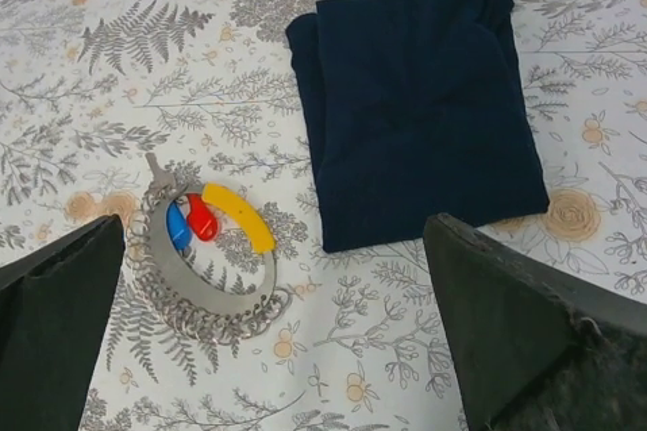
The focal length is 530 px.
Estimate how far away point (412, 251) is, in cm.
38.1
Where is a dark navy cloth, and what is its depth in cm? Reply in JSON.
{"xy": [409, 83], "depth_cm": 40.8}
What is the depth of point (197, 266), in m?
0.423
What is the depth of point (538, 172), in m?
0.351
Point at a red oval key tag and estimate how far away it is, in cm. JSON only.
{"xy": [201, 220], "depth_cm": 43.0}
